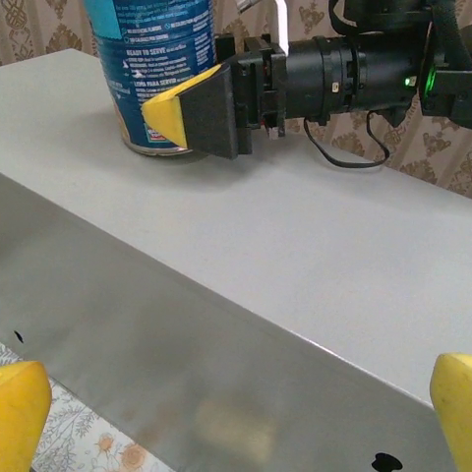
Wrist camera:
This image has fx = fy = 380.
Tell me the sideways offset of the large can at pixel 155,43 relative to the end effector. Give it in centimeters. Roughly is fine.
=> That's 5 cm to the left.
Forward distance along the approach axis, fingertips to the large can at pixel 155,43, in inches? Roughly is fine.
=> 8 in ahead.
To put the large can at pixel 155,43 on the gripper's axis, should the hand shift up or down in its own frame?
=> Shift up.
